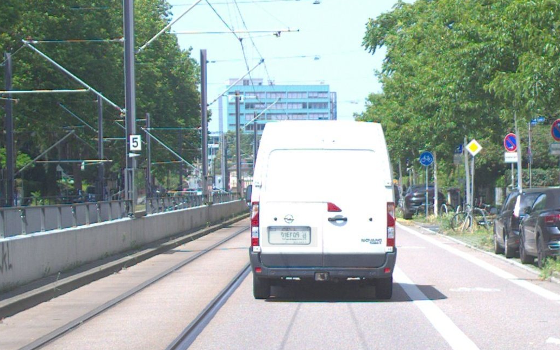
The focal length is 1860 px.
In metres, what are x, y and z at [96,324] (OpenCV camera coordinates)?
(-2.19, 1.78, 22.31)

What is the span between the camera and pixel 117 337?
800 inches

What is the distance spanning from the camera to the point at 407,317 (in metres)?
23.0

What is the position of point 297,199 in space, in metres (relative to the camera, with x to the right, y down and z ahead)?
(0.24, 0.32, 25.10)

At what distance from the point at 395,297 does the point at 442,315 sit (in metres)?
2.14

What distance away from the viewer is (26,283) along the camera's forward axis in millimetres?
26675

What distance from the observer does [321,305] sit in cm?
2537

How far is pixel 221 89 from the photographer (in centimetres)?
7634

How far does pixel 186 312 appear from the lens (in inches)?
949

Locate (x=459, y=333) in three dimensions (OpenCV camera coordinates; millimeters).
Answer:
(1960, 1720, 20275)

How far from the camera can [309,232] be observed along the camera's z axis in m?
25.0

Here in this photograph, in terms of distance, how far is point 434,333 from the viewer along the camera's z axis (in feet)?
66.6

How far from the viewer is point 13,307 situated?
929 inches
